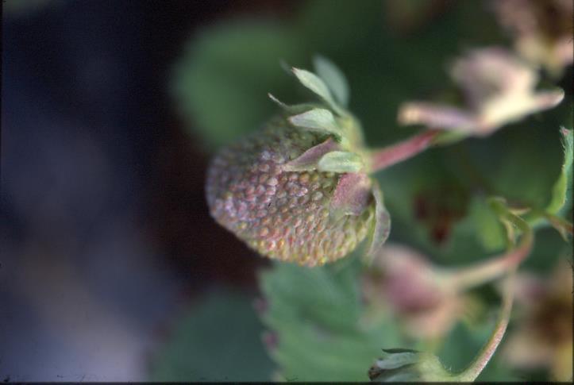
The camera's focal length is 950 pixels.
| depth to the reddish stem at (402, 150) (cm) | 12.3 |
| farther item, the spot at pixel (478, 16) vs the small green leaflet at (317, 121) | spot at pixel (478, 16) |
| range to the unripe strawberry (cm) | 10.8 |
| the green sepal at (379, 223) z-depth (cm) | 10.7 |
